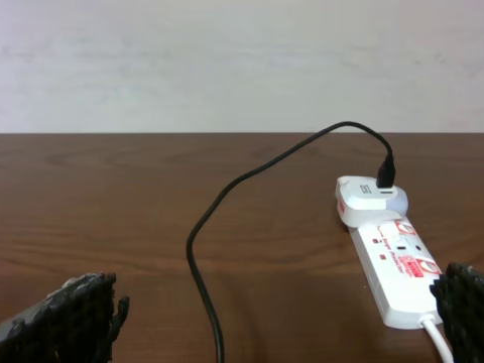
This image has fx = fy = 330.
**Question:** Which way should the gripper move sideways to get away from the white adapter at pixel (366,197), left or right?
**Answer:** Left.

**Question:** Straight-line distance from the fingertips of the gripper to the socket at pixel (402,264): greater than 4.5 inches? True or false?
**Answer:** True.

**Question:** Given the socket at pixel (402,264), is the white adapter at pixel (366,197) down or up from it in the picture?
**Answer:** Up.

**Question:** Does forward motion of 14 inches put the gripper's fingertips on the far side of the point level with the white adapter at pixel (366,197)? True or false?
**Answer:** True.

